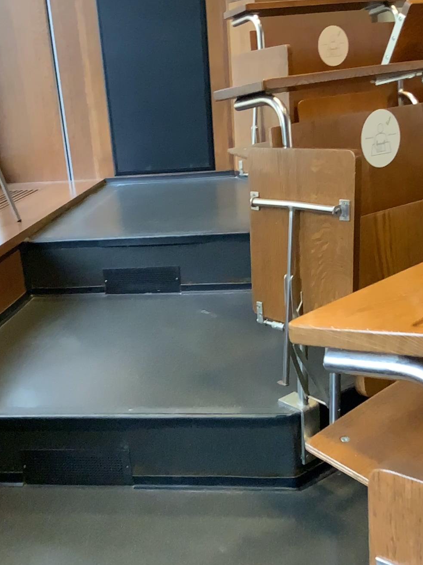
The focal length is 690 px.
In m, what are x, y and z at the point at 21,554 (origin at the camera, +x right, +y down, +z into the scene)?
(-0.44, 0.63, 1.55)

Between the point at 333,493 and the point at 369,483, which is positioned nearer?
the point at 369,483

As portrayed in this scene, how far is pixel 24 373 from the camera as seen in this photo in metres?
2.02

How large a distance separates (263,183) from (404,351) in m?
0.96

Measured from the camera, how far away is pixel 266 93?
2.33 m

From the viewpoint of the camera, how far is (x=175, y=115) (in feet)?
12.3

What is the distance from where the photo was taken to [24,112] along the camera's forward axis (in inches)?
150

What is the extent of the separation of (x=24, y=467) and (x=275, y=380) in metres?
0.73

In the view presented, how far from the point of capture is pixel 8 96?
3.82 m

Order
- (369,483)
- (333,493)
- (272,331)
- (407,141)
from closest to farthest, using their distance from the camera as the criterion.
(369,483), (333,493), (407,141), (272,331)

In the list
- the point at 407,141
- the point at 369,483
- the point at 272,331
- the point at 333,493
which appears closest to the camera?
the point at 369,483

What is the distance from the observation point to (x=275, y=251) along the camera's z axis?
162cm

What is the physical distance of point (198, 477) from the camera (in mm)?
1778

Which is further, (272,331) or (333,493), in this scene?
(272,331)

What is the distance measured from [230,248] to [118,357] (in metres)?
0.75

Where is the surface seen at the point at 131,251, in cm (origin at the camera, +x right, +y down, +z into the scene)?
(-31, -12, 267)

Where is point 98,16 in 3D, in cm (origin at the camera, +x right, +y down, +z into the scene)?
(-59, -139, 364)

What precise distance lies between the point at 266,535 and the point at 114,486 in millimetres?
446

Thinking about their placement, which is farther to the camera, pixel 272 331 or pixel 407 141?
pixel 272 331

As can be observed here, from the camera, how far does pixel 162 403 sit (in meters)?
1.79

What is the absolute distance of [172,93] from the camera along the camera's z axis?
3727mm

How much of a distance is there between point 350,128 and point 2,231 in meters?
1.57

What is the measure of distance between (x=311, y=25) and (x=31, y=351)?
160 centimetres
